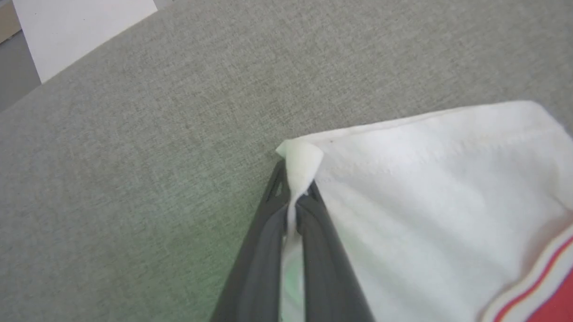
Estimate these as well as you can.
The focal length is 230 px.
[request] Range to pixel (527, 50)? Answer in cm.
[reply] around 9.1 cm
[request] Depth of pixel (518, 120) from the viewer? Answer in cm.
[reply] around 9.0 cm
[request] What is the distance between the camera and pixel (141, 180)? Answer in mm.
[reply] around 98 mm
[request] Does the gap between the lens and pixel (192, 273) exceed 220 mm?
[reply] no
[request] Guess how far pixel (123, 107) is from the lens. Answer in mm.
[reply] around 102 mm
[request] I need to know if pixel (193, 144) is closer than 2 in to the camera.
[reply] no
